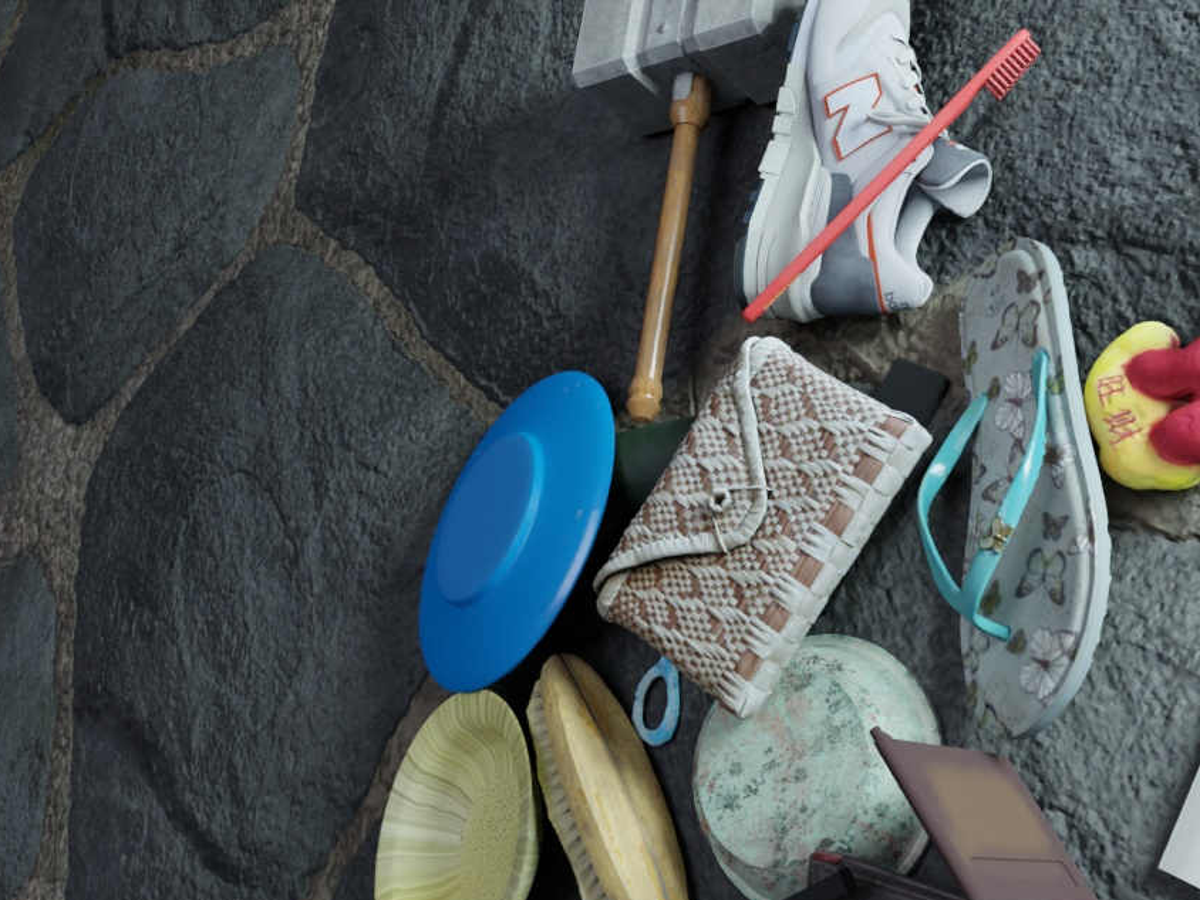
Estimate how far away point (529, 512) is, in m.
0.84
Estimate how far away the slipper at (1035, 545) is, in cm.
65.6
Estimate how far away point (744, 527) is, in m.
0.68
